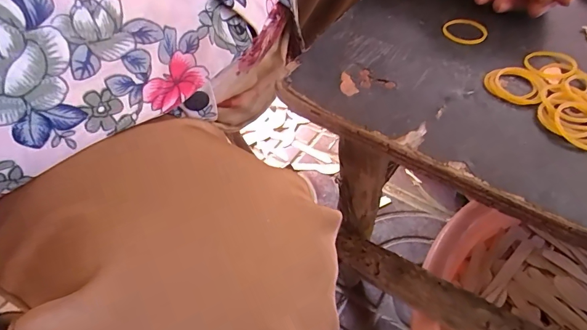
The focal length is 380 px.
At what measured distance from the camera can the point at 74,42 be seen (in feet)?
0.513

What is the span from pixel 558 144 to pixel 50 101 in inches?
9.58

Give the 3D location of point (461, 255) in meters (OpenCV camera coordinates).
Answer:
(0.216, 0.116, 0.478)

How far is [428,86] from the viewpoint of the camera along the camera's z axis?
0.223 metres

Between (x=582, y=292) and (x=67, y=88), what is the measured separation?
0.536 m

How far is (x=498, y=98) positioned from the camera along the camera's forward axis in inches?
8.34

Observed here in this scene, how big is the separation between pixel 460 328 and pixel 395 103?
22.0cm

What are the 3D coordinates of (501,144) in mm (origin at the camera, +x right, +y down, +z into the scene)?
(110, -11, 192)

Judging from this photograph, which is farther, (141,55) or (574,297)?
(574,297)

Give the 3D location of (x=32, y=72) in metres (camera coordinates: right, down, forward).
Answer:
(-0.100, -0.036, 0.152)

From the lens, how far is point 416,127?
201 millimetres

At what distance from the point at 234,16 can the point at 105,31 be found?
7.6cm

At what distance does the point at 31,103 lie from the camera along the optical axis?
0.154 m

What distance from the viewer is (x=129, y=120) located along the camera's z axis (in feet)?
0.600

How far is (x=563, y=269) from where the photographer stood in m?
0.446

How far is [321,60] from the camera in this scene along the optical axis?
241 mm

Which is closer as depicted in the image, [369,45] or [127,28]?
[127,28]

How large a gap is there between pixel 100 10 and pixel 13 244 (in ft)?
0.344

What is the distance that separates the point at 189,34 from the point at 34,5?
0.071 metres

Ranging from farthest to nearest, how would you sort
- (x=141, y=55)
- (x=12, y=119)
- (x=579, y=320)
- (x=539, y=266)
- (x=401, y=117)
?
(x=539, y=266) > (x=579, y=320) > (x=401, y=117) > (x=141, y=55) > (x=12, y=119)

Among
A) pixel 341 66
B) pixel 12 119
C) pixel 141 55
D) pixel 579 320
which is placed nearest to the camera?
pixel 12 119

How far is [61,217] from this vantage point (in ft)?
0.473

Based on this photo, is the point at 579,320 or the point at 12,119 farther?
the point at 579,320
